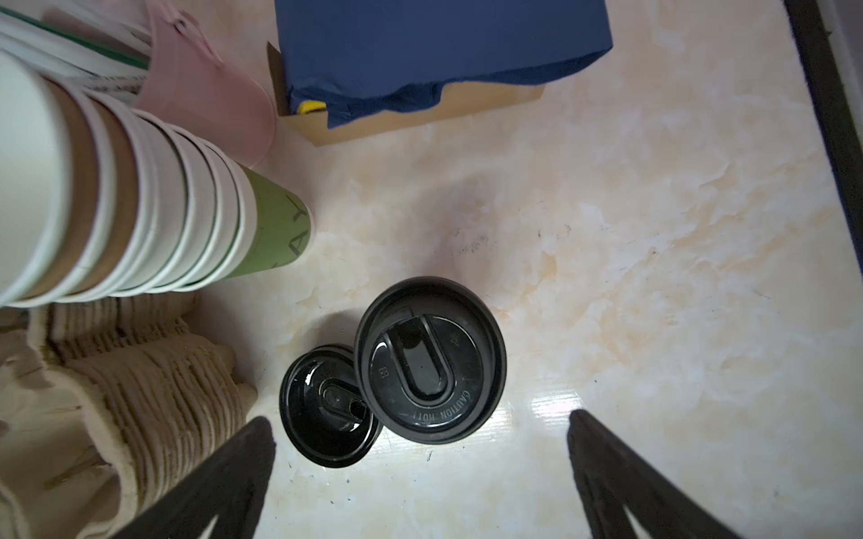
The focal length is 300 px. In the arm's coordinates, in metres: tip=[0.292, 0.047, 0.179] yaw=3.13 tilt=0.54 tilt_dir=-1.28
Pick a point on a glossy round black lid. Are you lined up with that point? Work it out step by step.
Glossy round black lid: at (429, 361)
Going straight down, the gripper lands at: (444, 368)
Offset right in the picture: about -0.008 m
Offset up in the picture: about 0.003 m
Picture right, in the arm's axes = (cos(yaw), sin(yaw)) = (cos(3.13), sin(3.13)) = (-1.000, 0.012)
Picture up, in the arm's axes = (-sin(yaw), cos(yaw)) = (-0.012, -1.000)
Move = offset right * picture right + offset up * picture up = -0.008 * (-1.000, 0.012) + 0.003 * (-0.012, -1.000) = (0.008, -0.003) m
Target = tip + move = (0.292, 0.047) + (0.008, -0.003) = (0.300, 0.044) m
Length of the move = sqrt(0.008^2 + (-0.003)^2) = 0.009 m
Lined up (within 0.02 m)? 0.009 < 0.02, so yes
